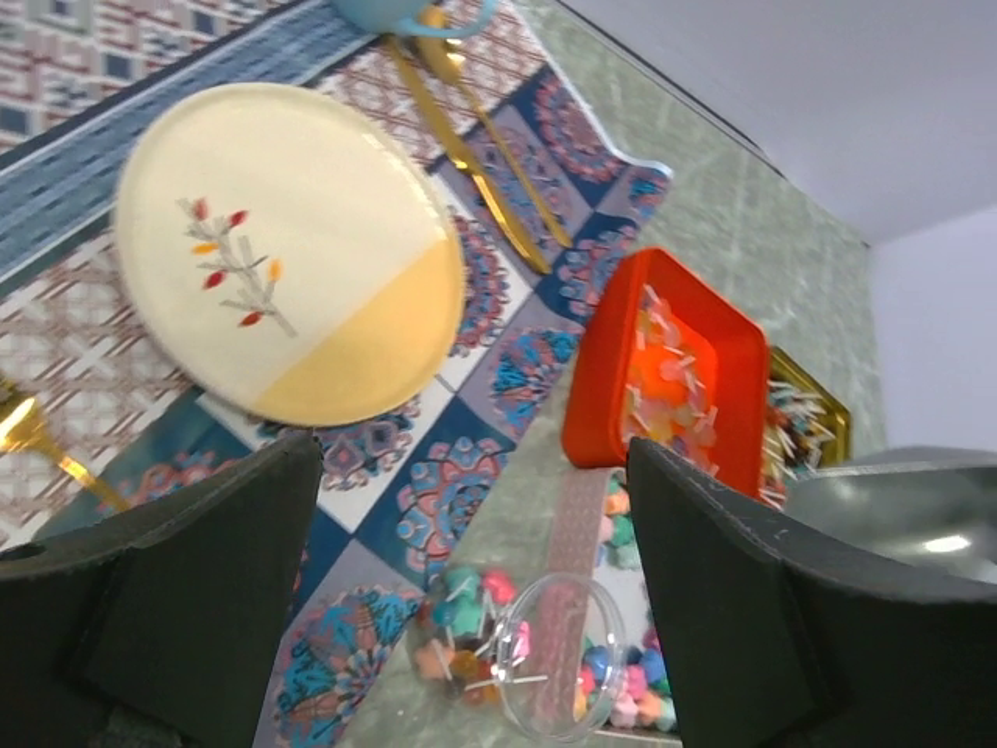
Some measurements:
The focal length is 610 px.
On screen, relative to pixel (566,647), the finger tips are higher.
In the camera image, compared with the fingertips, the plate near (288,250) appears higher.
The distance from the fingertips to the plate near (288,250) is 25.4 centimetres.
